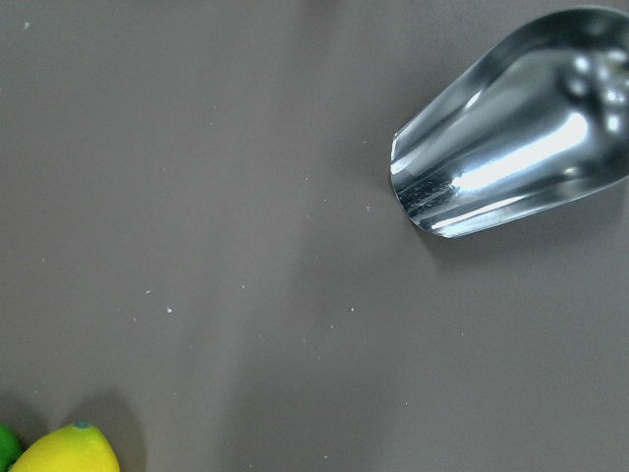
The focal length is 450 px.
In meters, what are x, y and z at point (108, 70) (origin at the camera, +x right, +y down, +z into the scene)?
(-0.148, -0.118, 0.325)

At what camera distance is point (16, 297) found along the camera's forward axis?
313mm

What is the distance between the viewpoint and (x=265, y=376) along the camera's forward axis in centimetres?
27.7

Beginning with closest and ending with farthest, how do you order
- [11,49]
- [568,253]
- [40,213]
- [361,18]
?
[568,253], [361,18], [40,213], [11,49]

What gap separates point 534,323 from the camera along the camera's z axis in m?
0.26

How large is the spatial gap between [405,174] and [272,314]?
0.12 meters

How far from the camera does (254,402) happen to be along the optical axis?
0.906 ft

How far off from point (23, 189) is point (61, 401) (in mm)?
150

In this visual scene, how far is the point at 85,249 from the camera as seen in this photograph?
1.013ft

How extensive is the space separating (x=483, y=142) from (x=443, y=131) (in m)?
0.02

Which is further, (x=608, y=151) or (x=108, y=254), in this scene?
(x=108, y=254)

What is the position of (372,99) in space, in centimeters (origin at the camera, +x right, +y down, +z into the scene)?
(3.6, -8.6, 28.9)

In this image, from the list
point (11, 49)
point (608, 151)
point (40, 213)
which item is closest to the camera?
point (608, 151)

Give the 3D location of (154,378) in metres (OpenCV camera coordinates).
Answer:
(-0.102, 0.091, 0.289)

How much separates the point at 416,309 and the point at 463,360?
0.126 feet

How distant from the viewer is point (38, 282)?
312mm

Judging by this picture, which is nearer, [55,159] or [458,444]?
[458,444]

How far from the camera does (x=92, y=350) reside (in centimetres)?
29.8

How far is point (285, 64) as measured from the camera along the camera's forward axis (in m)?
0.30

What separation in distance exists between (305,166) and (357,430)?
0.16m

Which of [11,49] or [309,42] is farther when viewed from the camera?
[11,49]

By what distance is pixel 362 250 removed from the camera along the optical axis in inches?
10.92

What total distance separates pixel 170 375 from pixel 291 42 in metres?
0.23
